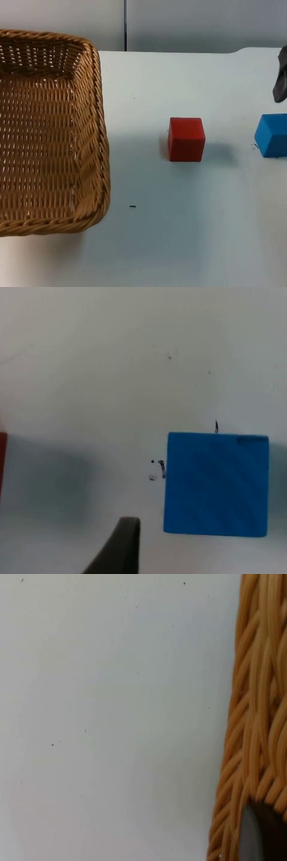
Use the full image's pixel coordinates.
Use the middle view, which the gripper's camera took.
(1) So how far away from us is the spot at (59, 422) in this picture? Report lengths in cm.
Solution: 24.6
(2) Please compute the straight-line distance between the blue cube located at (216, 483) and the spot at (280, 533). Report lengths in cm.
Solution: 7.4
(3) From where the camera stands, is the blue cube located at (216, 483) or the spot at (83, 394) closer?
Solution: blue cube located at (216, 483)
